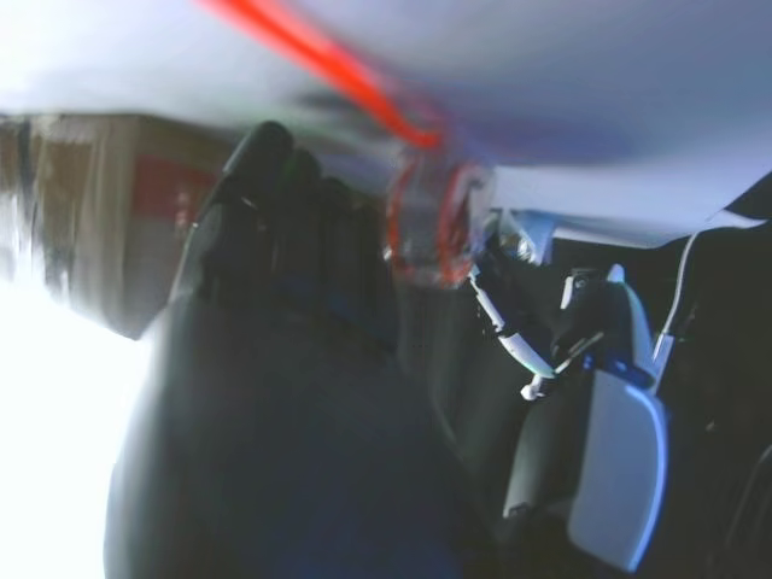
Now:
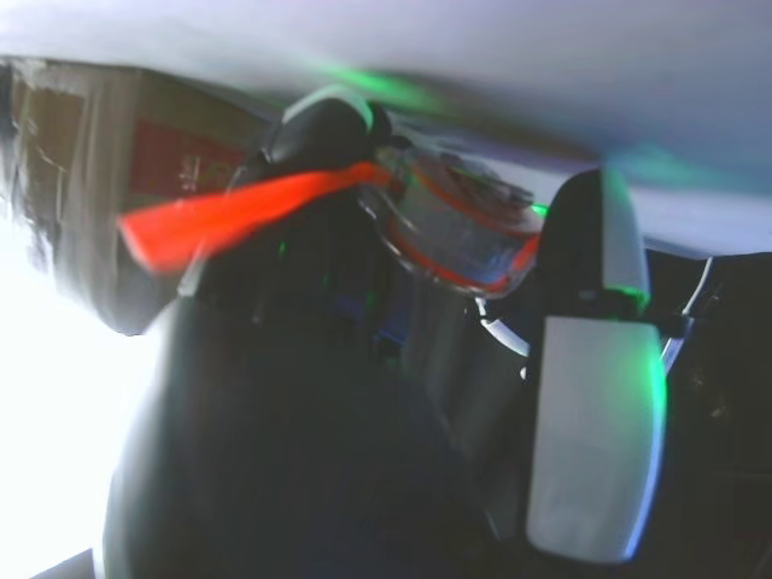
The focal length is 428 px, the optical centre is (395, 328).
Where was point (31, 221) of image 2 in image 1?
[49, 252]
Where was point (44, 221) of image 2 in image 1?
[59, 250]
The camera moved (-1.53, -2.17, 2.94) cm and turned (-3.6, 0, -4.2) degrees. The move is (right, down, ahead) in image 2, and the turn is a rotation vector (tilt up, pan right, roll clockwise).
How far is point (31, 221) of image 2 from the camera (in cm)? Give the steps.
Match in image 1: (49, 252)
Lens distortion: too large to triangulate
Depth by eye ≈ 22.2 cm
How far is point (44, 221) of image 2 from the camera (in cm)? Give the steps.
Match in image 1: (59, 250)
Lens distortion: too large to triangulate
Depth by eye ≈ 21.6 cm
